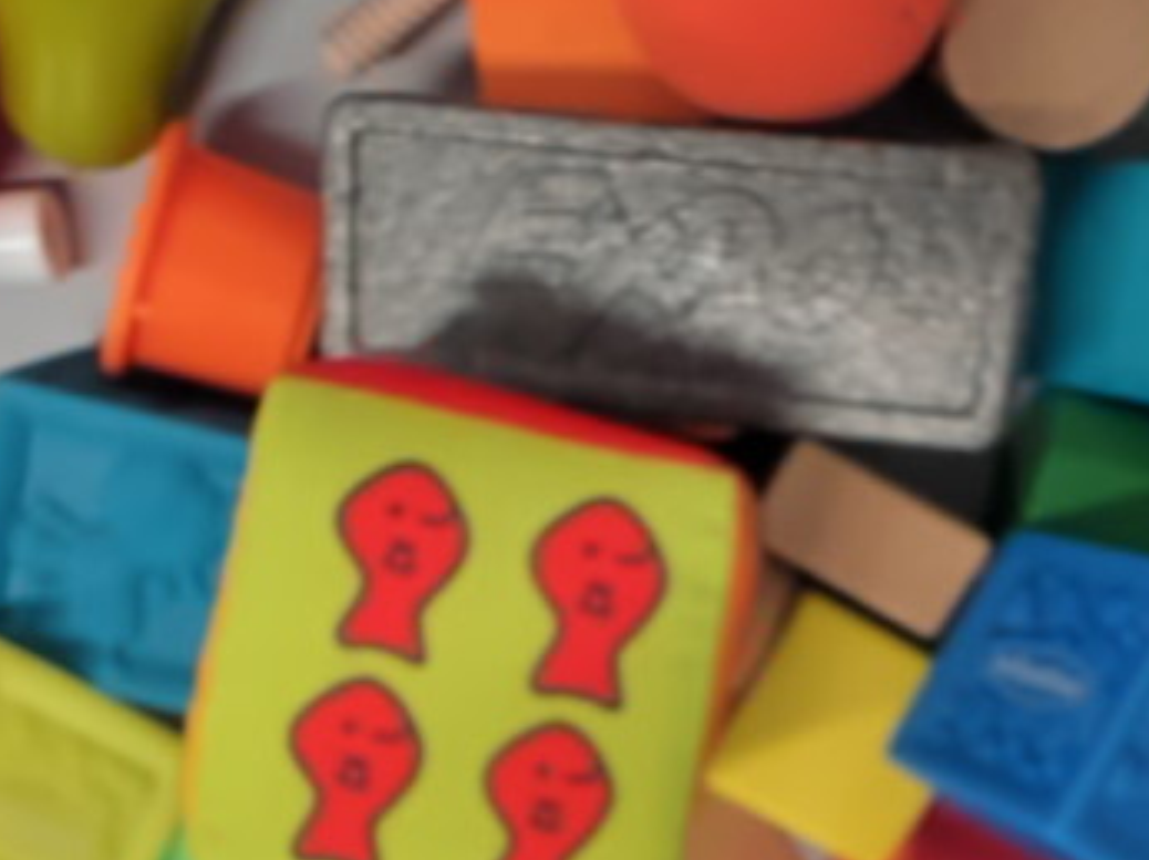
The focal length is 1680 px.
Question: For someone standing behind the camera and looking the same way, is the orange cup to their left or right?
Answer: left

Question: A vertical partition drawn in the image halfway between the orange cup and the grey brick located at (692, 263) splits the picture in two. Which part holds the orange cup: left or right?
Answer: left

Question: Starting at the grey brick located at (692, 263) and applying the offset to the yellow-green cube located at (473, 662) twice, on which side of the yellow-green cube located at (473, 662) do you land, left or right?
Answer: left

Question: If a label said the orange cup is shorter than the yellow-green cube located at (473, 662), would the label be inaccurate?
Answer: no

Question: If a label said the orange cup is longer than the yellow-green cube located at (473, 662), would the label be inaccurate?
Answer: yes

